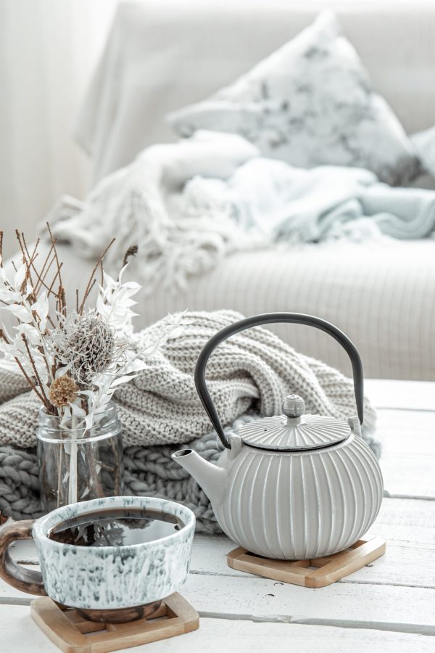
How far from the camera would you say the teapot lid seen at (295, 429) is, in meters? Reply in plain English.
The camera sees the teapot lid seen at (295, 429) at a depth of 1.081 meters.
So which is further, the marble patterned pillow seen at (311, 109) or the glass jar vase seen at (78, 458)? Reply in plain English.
Out of the marble patterned pillow seen at (311, 109) and the glass jar vase seen at (78, 458), the one further from the camera is the marble patterned pillow.
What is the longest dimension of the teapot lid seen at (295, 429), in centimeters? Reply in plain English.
Judging from the image, the teapot lid seen at (295, 429) is about 9.4 centimeters long.
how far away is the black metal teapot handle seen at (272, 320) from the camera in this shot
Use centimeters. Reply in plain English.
The black metal teapot handle seen at (272, 320) sits 109.5 centimeters from the camera.
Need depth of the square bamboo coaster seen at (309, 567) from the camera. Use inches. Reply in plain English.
The z-distance from the camera to the square bamboo coaster seen at (309, 567) is 42.3 inches.
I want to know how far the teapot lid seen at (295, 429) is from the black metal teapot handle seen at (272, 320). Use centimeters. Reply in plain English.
The straight-line distance between the teapot lid seen at (295, 429) and the black metal teapot handle seen at (272, 320) is 9.5 centimeters.
